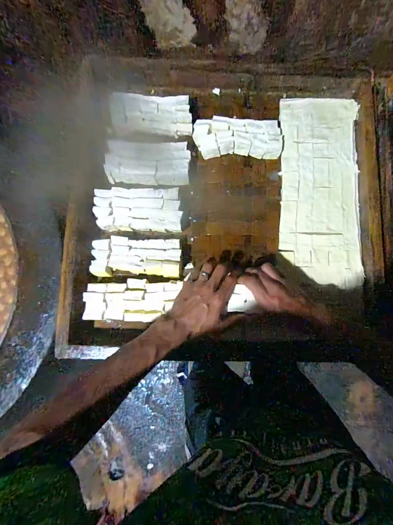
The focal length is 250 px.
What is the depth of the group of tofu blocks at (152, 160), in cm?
53.1
